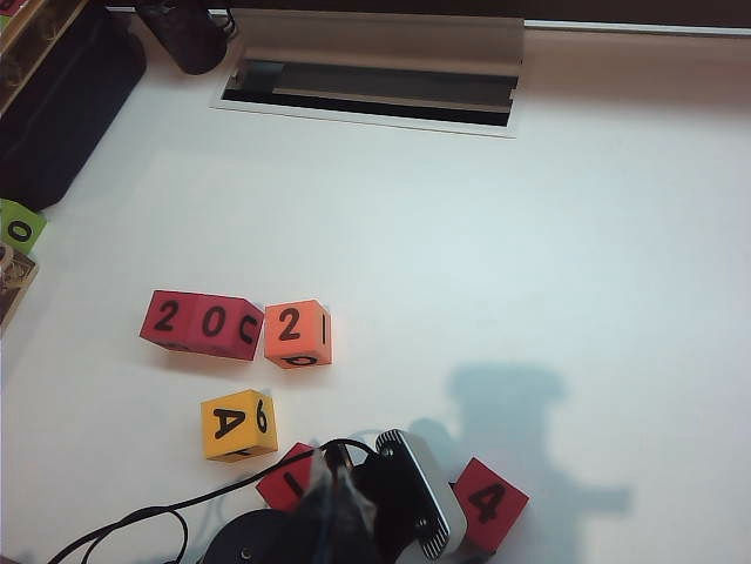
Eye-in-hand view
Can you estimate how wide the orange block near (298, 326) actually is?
63 mm
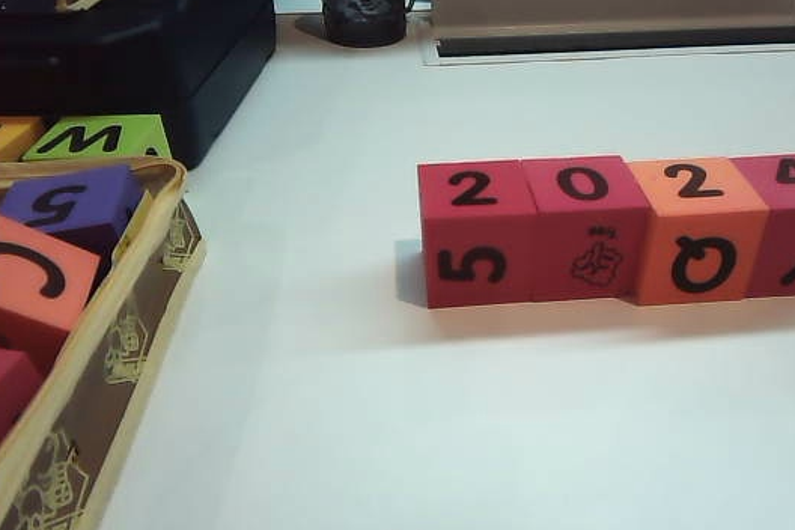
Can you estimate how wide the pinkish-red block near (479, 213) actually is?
49 mm
